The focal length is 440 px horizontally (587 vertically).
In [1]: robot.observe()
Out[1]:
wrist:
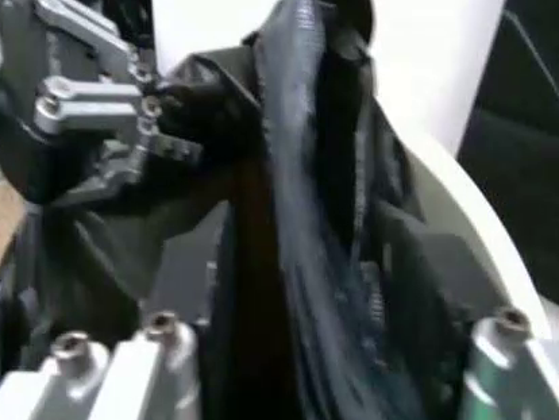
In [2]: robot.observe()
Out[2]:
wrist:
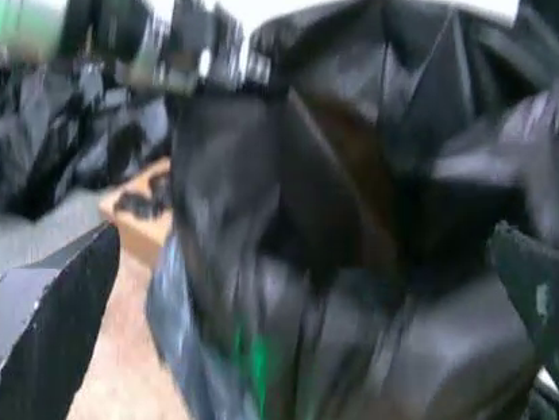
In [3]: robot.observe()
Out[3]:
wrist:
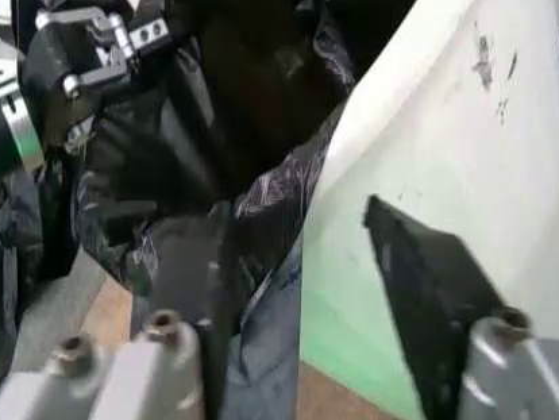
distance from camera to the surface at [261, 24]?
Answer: roughly 335 millimeters
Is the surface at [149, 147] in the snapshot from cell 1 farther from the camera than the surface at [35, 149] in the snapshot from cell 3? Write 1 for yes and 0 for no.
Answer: 0
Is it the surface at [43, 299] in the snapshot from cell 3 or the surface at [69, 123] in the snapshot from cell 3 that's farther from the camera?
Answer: the surface at [43, 299] in the snapshot from cell 3
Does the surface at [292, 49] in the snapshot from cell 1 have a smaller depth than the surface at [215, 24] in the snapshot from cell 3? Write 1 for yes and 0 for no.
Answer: 1
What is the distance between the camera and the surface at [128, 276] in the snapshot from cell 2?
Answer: roughly 772 millimeters
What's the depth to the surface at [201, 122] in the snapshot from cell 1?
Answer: roughly 229 millimeters
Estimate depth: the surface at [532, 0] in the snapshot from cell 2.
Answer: roughly 434 millimeters
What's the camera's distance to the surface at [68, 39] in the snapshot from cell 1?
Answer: roughly 203 millimeters
